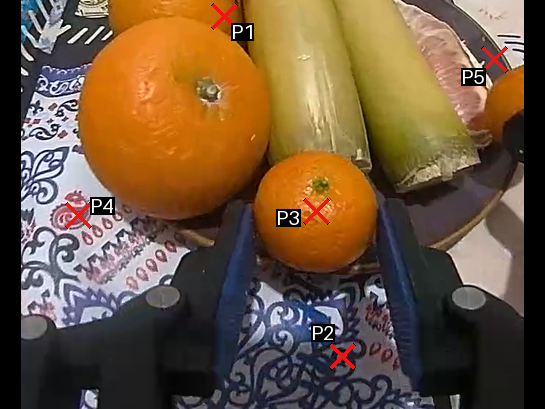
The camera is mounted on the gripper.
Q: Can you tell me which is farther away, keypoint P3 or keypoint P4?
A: keypoint P4
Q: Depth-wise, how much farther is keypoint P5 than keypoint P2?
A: 40 millimeters
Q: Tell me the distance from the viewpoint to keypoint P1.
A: 160 millimeters
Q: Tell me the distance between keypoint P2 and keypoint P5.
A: 155 millimeters
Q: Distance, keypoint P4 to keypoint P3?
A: 99 millimeters
